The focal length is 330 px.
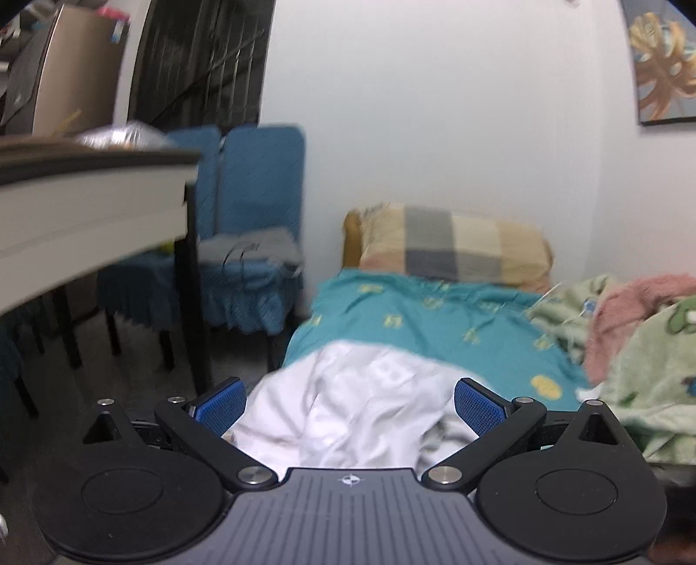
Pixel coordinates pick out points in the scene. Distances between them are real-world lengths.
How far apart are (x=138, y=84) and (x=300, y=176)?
1.28m

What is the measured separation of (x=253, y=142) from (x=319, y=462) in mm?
1300

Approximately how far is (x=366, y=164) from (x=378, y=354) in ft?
3.31

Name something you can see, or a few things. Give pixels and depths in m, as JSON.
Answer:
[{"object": "table", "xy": [87, 209], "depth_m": 0.363}, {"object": "shirt", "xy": [348, 404], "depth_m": 0.343}]

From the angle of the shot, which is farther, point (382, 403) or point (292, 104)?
point (292, 104)

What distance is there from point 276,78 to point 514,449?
152.3 centimetres

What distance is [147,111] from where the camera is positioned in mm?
1303

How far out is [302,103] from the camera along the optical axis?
1.17 meters

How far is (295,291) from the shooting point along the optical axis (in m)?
1.16

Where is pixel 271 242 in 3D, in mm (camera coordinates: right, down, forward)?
(-301, -232, 1197)

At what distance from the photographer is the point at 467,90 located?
41.38 inches

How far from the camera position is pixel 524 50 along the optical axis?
92.6cm

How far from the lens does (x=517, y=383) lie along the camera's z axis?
51.4 centimetres

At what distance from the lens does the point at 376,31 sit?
1.00 meters

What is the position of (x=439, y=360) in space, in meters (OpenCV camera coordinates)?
(0.164, 0.104, 0.580)

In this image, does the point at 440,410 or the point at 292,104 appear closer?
the point at 440,410

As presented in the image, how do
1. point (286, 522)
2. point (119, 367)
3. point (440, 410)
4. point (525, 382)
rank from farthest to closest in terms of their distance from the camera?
point (119, 367) → point (525, 382) → point (440, 410) → point (286, 522)

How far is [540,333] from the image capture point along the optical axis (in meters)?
0.71
